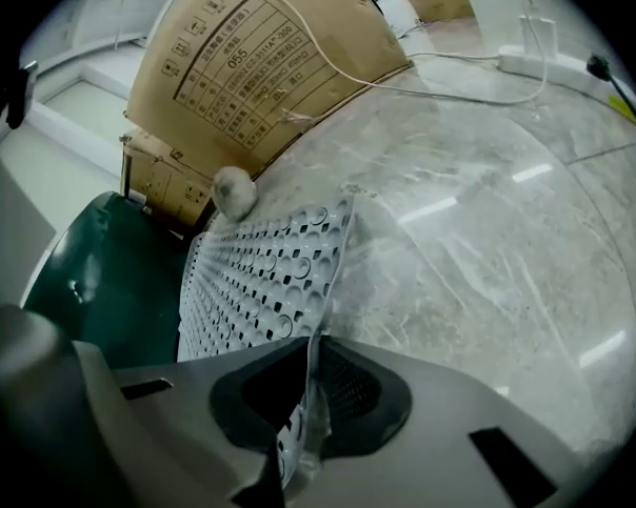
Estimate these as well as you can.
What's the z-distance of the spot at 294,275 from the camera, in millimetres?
About 146 mm
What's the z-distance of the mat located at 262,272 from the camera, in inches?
About 7.3 in
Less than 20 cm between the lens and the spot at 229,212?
No
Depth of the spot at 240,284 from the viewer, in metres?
About 0.209 m
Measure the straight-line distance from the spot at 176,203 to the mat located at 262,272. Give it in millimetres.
About 780 mm
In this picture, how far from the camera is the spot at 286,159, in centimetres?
About 33.0 cm
